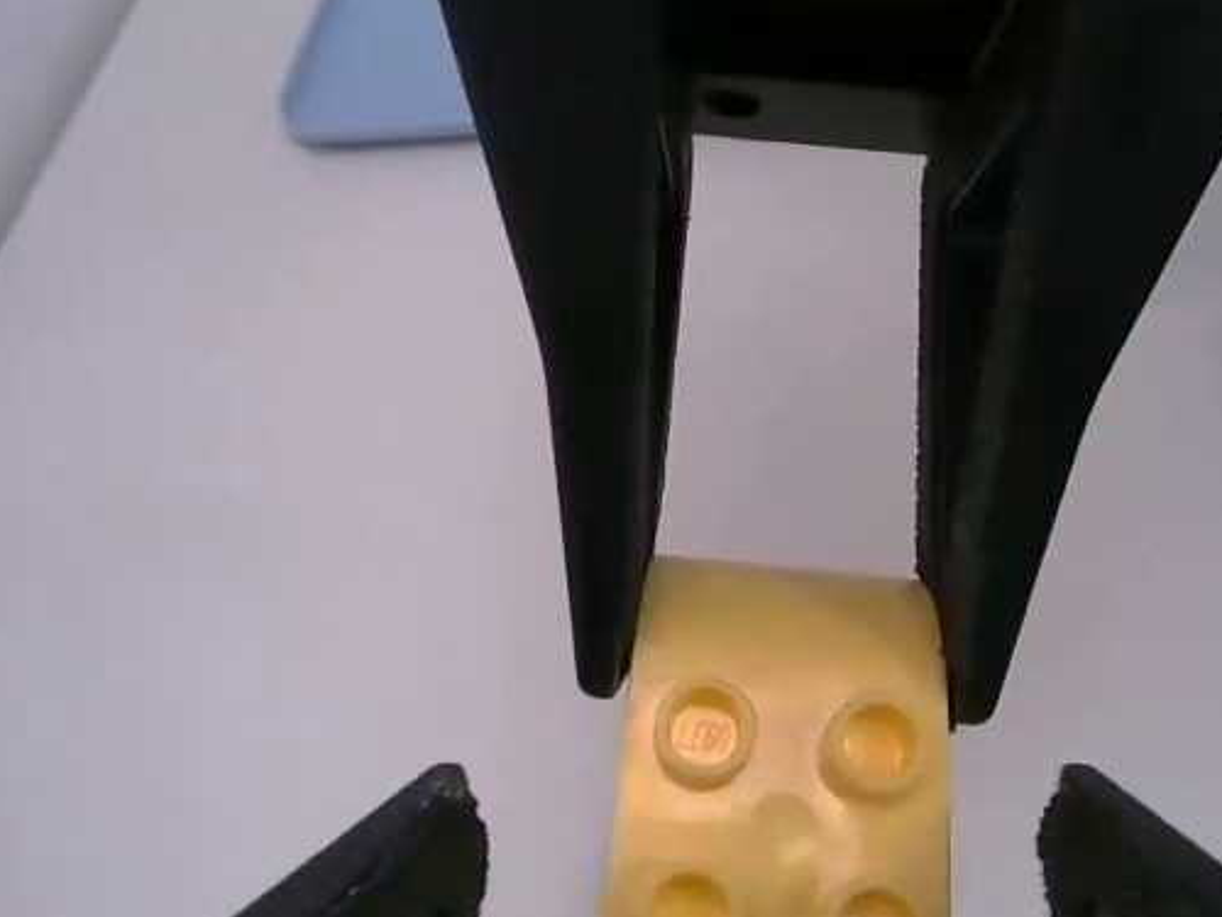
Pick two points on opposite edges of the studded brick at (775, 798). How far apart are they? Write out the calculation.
Physical size ≈ 3.0 cm
Opposite edges: (619, 784), (949, 815)
Size in the image = sqrt((949 - 619)^2 + (815 - 784)^2) = 331 px
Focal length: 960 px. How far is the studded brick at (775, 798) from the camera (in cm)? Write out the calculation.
Distance from the camera = focal length * physical size / size in the image = 960 * 3.0 / 331 = 8.7 cm
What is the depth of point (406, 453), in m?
0.412
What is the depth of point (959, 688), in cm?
9.4
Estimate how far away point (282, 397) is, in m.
0.433
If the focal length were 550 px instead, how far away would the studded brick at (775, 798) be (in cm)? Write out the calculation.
Distance from the camera = focal length * physical size / size in the image = 550 * 3.0 / 331 = 5.0 cm
